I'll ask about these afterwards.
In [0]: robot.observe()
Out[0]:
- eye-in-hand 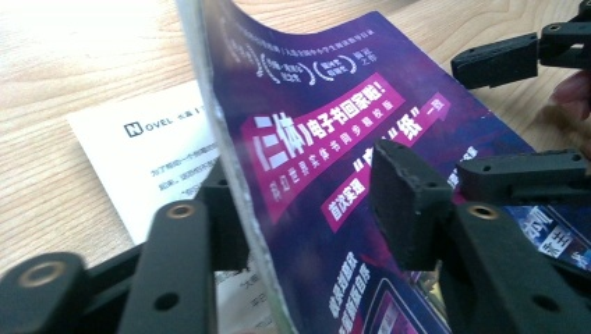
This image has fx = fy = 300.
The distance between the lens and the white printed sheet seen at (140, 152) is 129 mm.
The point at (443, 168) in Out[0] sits 144 mm from the camera.
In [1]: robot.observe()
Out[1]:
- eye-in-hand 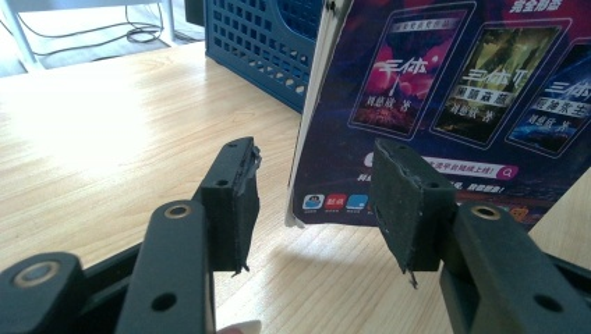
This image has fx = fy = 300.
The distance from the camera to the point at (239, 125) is 337 mm.
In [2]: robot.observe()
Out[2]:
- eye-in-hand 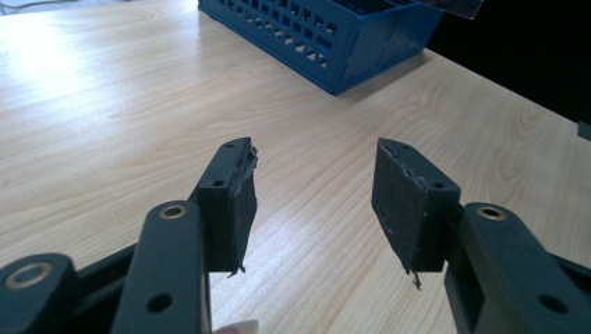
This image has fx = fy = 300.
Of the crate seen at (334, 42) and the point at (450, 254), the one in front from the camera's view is the point at (450, 254).
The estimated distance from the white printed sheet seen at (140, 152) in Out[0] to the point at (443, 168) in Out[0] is 139 mm.
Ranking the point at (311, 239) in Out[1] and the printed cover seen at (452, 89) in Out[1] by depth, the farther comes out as the point at (311, 239) in Out[1].
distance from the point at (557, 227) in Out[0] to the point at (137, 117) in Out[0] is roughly 200 mm
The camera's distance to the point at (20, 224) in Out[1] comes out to 211 mm.
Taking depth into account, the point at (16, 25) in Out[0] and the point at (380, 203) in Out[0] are 193 mm apart.
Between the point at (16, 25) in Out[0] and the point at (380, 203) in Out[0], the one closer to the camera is the point at (380, 203) in Out[0].
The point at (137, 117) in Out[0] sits 137 mm from the camera.
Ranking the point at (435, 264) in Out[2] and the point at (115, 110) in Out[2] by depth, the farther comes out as the point at (115, 110) in Out[2].
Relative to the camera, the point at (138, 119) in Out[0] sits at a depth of 137 mm.
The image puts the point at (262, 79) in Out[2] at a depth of 339 mm.
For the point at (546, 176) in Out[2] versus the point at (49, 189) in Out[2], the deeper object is the point at (546, 176) in Out[2].
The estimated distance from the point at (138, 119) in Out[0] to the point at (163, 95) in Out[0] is 17 mm.
